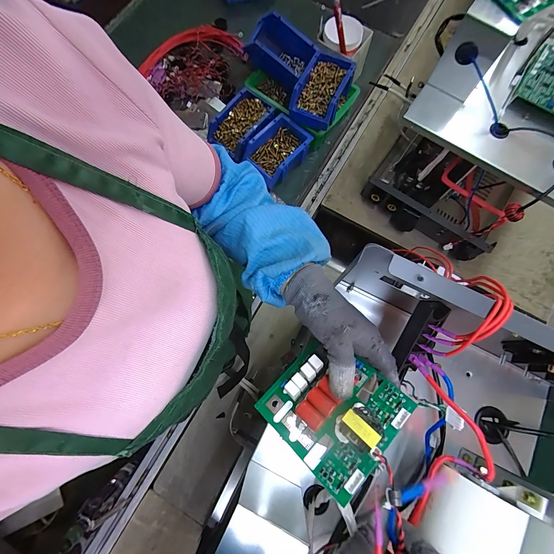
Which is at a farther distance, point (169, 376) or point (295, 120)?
point (295, 120)

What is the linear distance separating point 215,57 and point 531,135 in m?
0.77

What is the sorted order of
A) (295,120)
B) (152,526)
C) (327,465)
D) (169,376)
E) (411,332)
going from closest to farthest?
(169,376)
(327,465)
(411,332)
(152,526)
(295,120)

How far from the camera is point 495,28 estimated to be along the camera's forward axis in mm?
394

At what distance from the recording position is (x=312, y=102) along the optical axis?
684 mm

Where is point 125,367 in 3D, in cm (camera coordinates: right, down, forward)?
(-11.2, 6.7, 21.4)

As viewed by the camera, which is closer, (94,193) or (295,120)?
(94,193)

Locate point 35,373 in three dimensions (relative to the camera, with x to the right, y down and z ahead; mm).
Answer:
(-142, 57, 170)

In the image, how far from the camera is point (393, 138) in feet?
2.59

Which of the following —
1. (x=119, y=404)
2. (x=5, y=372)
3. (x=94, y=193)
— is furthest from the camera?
(x=119, y=404)

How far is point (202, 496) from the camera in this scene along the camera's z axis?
584mm

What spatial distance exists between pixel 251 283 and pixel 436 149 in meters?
0.53

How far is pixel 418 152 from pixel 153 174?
669mm

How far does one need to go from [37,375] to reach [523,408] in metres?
0.54

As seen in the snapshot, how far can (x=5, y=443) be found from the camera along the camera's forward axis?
6.46 inches

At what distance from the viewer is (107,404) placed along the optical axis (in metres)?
0.21

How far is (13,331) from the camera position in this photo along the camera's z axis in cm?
15.6

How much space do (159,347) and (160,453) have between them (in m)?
0.51

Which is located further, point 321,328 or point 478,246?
point 478,246

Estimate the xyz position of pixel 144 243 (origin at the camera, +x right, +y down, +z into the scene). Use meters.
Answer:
(-0.097, -0.025, 0.211)

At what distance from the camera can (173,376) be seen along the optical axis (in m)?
0.25

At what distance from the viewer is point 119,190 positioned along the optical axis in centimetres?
19.2

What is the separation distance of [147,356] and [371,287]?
10.77 inches
